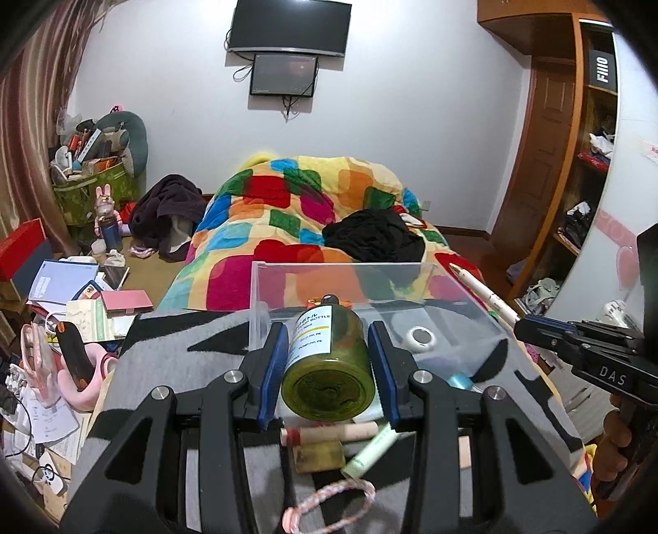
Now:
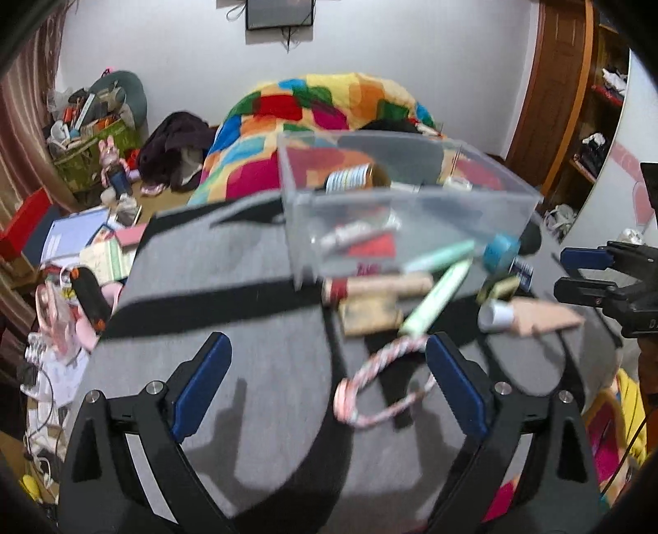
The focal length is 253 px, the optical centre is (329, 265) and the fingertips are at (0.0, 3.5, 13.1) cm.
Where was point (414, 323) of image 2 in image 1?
[354, 467]
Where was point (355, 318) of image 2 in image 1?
[305, 461]
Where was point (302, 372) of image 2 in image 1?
[260, 497]
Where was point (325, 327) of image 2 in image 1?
[281, 463]
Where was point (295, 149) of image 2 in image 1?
[268, 267]
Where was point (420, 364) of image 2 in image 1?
[358, 496]
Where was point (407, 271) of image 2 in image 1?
[355, 421]
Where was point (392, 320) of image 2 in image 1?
[334, 464]
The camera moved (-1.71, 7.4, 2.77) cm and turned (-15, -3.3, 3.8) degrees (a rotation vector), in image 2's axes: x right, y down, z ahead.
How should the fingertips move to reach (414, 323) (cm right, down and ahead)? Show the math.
Same point in image 1: (354, 467)
Lens distortion: too large to triangulate
Depth by eye: about 15.2 cm
Right of the camera: about 5.4 cm
Down from the camera: about 3.8 cm
From the fingertips = (right, down, depth) - fingertips = (5.4, 3.8, 15.2) - (0.0, 3.5, 13.1) = (5.4, 0.3, 2.1) cm
Between the fingers? no
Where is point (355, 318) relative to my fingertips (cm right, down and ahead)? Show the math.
Same point in image 1: (305, 461)
Lens distortion: too large to triangulate
Depth by eye: about 15.9 cm
Right of the camera: about 1.7 cm
Down from the camera: about 3.5 cm
From the fingertips = (right, down, depth) - fingertips = (1.7, 3.5, 15.9) - (0.0, 3.5, 13.1) = (1.7, 0.0, 2.8) cm
Between the fingers? no
